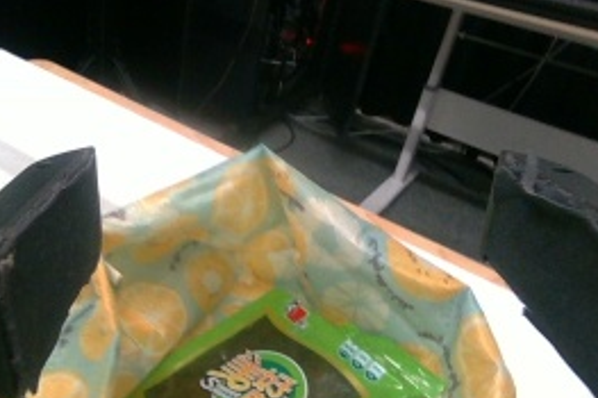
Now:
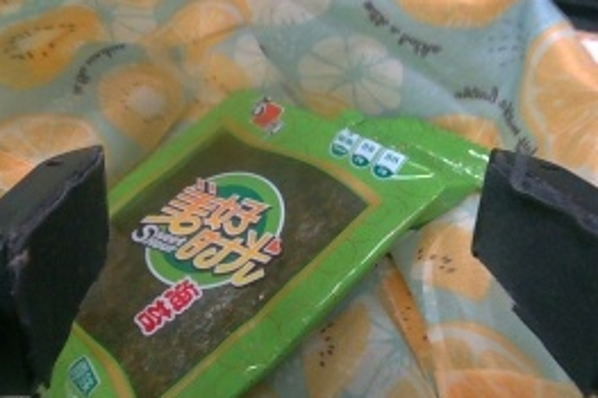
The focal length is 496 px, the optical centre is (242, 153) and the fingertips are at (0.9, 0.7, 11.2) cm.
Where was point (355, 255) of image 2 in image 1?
out of view
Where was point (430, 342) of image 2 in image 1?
out of view
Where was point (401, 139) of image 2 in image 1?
[382, 354]
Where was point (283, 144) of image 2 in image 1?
[307, 339]
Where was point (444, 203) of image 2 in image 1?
out of view
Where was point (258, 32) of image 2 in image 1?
[305, 266]
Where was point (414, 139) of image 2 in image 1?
[390, 356]
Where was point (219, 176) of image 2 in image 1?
[262, 351]
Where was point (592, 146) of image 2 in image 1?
[487, 392]
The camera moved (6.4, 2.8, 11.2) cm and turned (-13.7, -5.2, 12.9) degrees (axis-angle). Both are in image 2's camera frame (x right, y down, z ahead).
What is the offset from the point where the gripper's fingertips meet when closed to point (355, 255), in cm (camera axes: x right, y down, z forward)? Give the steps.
Same point in image 1: out of view, so can't triangulate
Depth by eye ≈ 14.3 cm
Right of the camera = (x - centre x) × depth / focal length = (355 - 242) × 14.3 / 496 = 3.3 cm
Down from the camera = (y - centre y) × depth / focal length = (255 - 153) × 14.3 / 496 = 2.9 cm
From the fingertips = (right, down, depth) - fingertips = (3.3, 2.9, 14.3) - (0.9, 0.7, 11.2) = (2.4, 2.2, 3.1) cm
Between the fingers? no
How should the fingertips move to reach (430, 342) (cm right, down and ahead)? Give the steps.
Same point in image 1: out of view, so can't triangulate
Depth by eye ≈ 12.2 cm
Right of the camera = (x - centre x) × depth / focal length = (430 - 242) × 12.2 / 496 = 4.6 cm
Down from the camera = (y - centre y) × depth / focal length = (342 - 153) × 12.2 / 496 = 4.6 cm
From the fingertips = (right, down, depth) - fingertips = (4.6, 4.6, 12.2) - (0.9, 0.7, 11.2) = (3.7, 3.9, 1.0) cm
Between the fingers? no
